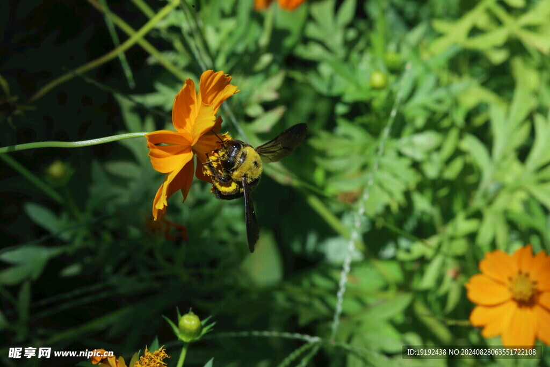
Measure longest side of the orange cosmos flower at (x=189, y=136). 4.7 centimetres
